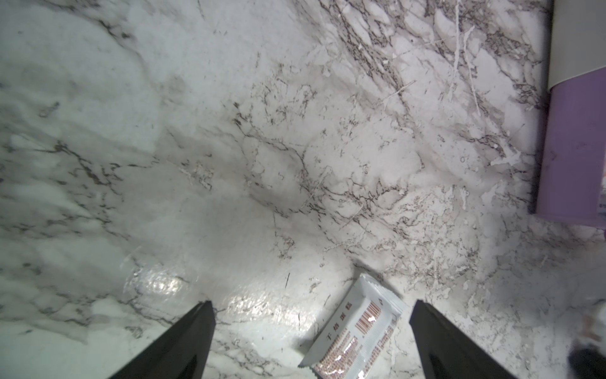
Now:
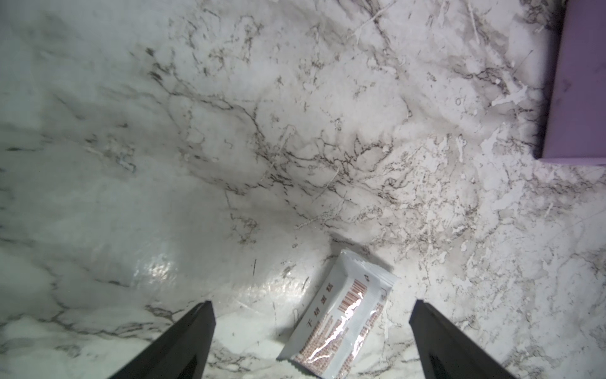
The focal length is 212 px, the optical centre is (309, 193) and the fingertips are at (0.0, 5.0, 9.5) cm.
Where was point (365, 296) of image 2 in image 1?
[378, 318]
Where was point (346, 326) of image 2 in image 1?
[361, 343]
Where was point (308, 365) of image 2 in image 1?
[326, 376]
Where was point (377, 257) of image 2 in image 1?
[389, 284]
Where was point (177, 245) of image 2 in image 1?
[231, 252]
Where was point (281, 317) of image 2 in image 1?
[303, 329]
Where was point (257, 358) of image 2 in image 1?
[279, 365]
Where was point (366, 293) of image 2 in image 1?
[379, 315]
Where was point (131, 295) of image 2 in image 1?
[190, 290]
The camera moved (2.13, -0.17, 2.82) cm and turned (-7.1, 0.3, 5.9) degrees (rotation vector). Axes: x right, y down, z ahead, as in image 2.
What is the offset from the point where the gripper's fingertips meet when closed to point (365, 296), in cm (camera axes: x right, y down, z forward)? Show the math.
Same point in image 1: (378, 318)
Lens distortion: small
Corrected for the turn = (378, 318) rotated by (7.1, -0.3, -5.9) degrees = (383, 278)
Shift in x = 383 - 365 = 18 px
Pixels from centre = 383 - 309 = 74 px
Depth = (focal length * move right - pixels from centre * move ahead) / shift = (212 * 2.13 - 74 * 2.82) / 18 = (451.56 - 208.68) / 18 = 242.88 / 18 = 13.5 cm
Right of the camera: about 3.6 cm
Down from the camera: about 6.2 cm
From the fingertips = (right, down, depth) - fingertips = (3.6, 6.2, 13.5) - (0.0, 5.0, 9.5) = (3.6, 1.2, 4.0) cm
Between the fingers? no
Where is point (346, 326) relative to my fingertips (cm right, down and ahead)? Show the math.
Same point in image 1: (361, 343)
Lens distortion: small
Corrected for the turn = (361, 343) rotated by (7.1, -0.3, -5.9) degrees = (369, 301)
Shift in y = 301 - 326 = -25 px
Pixels from centre = 301 - 193 = 108 px
Depth = (focal length * move down - pixels from centre * move ahead) / shift = (212 * (-0.17) - 108 * 2.82) / (-25) = (-36.04 - 304.56) / (-25) = -340.6 / (-25) = 13.6 cm
Right of the camera: about 2.4 cm
Down from the camera: about 8.0 cm
From the fingertips = (right, down, depth) - fingertips = (2.4, 8.0, 13.6) - (0.0, 5.0, 9.5) = (2.4, 3.0, 4.1) cm
Between the fingers? no
